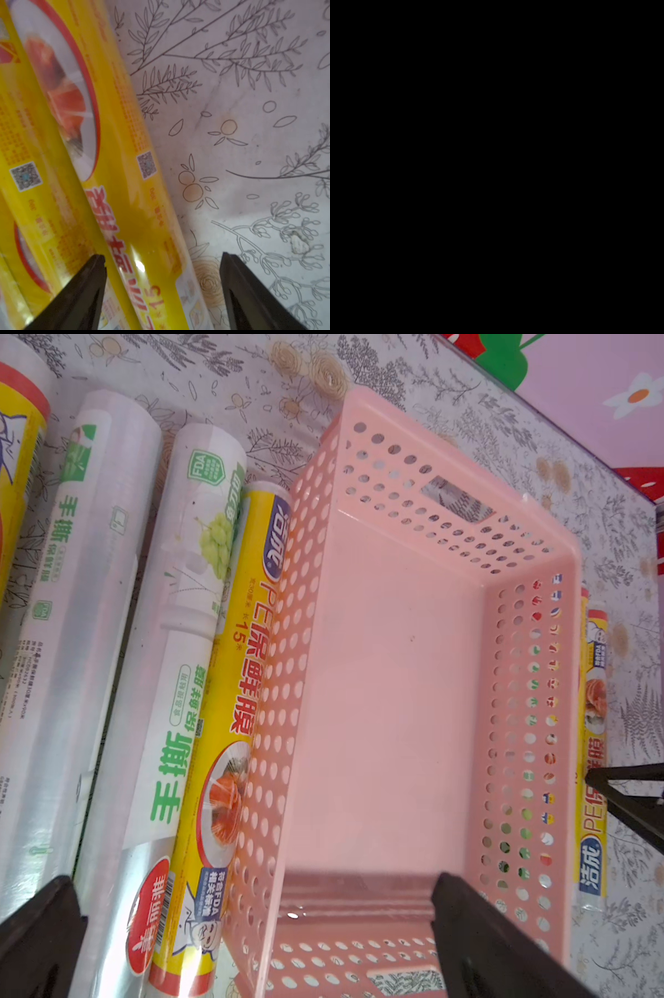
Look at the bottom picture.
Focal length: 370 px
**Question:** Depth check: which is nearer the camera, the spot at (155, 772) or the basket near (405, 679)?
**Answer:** That's the spot at (155, 772).

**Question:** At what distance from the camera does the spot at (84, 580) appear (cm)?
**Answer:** It's about 17 cm away.

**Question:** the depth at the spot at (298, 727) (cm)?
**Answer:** The depth is 19 cm.

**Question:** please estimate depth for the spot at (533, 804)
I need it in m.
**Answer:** I'd say 0.33 m.

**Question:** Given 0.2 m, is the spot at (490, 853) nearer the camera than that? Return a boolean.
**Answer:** False

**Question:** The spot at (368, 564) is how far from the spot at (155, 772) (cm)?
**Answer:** About 24 cm, straight-line.

